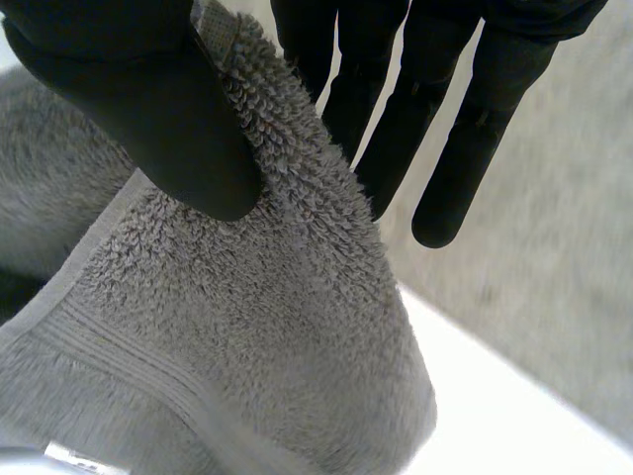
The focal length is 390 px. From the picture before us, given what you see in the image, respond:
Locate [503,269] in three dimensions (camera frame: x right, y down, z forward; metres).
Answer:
(0.295, 0.055, 0.601)

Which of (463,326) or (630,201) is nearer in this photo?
(630,201)

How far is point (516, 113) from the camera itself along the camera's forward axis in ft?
1.869

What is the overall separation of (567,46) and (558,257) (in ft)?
0.970

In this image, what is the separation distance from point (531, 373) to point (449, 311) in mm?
149

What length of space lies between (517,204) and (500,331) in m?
0.200

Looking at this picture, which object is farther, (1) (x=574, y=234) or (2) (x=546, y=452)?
(1) (x=574, y=234)

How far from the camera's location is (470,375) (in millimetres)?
511

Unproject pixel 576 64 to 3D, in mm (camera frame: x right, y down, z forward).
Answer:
(361, -232, 529)

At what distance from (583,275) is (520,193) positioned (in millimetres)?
145

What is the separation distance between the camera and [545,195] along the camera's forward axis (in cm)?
56.3

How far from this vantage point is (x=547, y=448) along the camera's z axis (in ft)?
1.455

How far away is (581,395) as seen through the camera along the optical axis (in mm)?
569

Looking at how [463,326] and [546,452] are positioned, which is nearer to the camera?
[546,452]

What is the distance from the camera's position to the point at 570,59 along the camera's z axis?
532 millimetres

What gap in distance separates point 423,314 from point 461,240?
0.132 meters

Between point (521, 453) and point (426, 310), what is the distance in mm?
255

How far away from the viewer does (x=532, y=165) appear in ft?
1.862

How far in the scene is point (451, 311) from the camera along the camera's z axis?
644 millimetres

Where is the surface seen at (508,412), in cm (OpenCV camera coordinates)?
(24.1, 21.9, 47.6)

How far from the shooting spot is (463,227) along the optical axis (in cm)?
62.3
